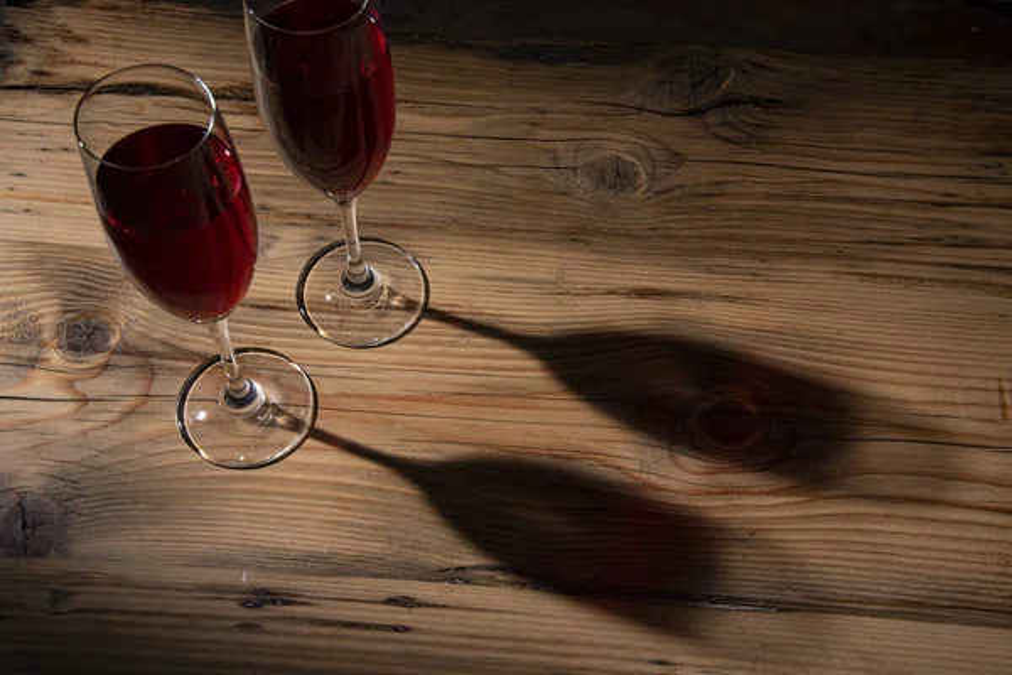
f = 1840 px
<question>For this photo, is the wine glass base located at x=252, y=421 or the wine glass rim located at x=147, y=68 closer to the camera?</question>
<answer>the wine glass rim</answer>
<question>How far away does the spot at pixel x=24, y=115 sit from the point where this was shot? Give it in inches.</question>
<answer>34.9in or so.</answer>
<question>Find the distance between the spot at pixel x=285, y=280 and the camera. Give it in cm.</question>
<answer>Somewhere near 83.8cm.</answer>
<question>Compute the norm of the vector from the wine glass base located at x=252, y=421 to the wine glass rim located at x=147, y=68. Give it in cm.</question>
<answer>They're about 17.7cm apart.</answer>
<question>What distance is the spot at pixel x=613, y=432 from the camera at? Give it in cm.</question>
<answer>Close to 78.9cm.</answer>
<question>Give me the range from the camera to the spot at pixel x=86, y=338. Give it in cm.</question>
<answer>Estimated at 82.0cm.</answer>
